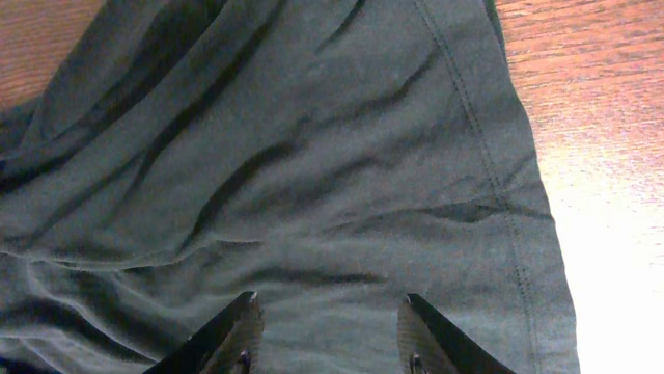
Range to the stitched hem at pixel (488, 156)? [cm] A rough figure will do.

I'd say 17 centimetres.

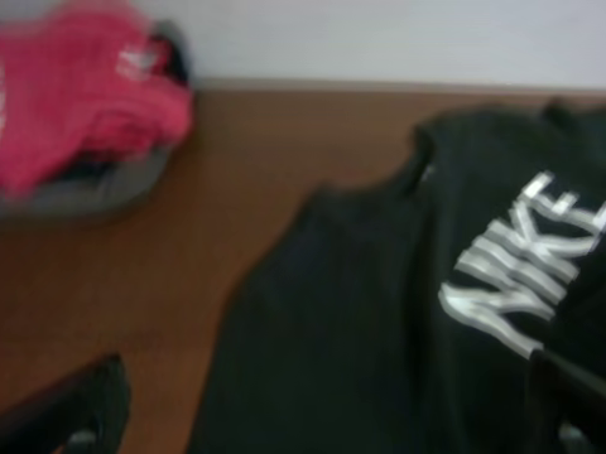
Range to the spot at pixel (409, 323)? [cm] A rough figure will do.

I'd say 30 centimetres.

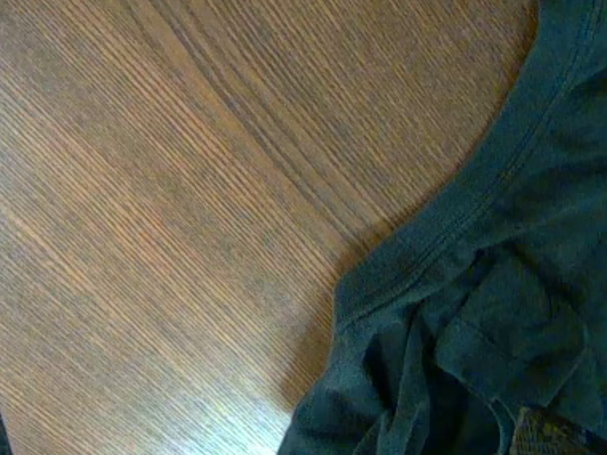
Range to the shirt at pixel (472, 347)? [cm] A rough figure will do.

I'd say 25 centimetres.

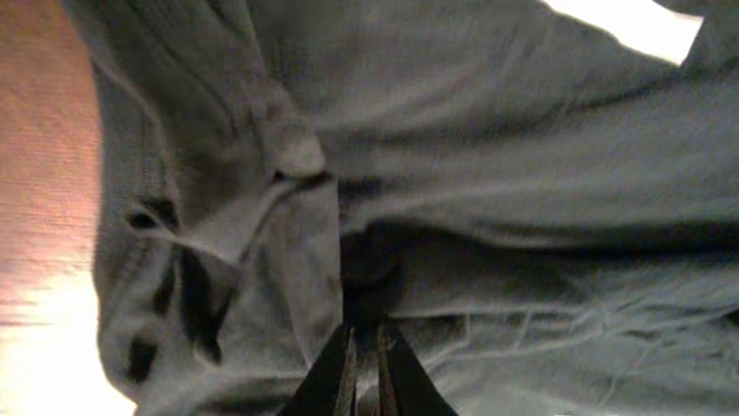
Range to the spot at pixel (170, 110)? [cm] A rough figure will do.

I'd say 13 centimetres.

